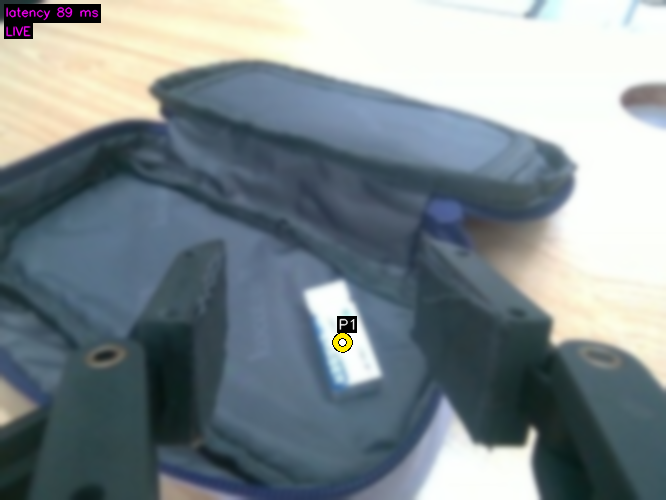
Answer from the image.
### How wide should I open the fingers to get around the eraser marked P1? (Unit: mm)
17 mm

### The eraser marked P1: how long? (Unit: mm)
44 mm

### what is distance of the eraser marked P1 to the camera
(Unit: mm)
164 mm

